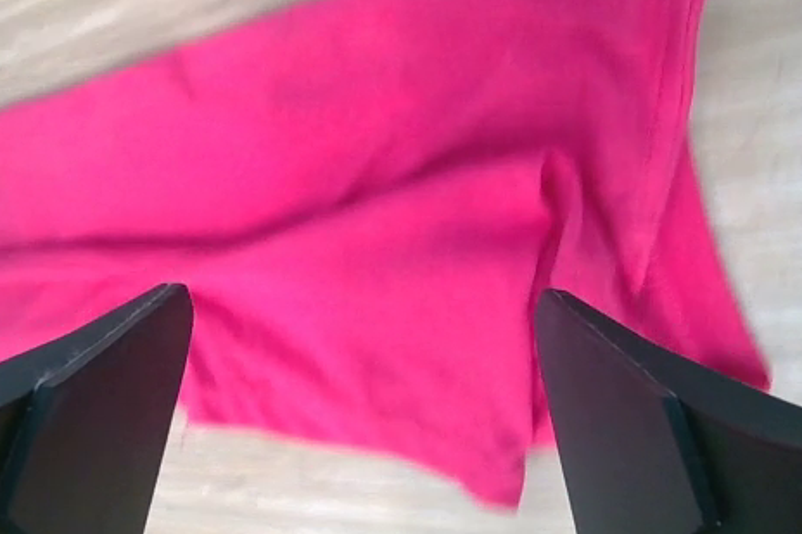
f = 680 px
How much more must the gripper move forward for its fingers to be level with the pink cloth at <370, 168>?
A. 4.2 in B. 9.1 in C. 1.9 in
A.

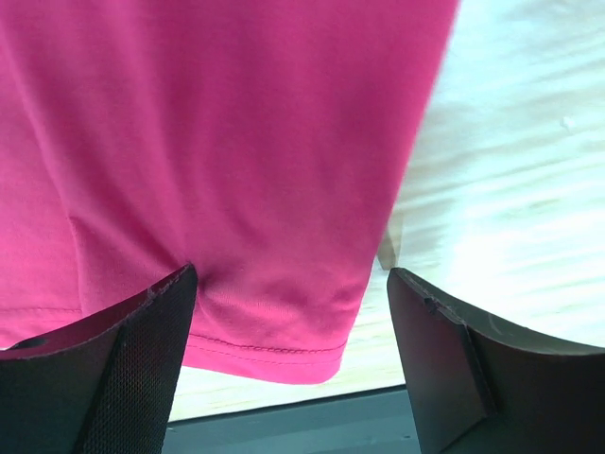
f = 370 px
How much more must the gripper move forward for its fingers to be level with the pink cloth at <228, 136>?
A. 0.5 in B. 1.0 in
A.

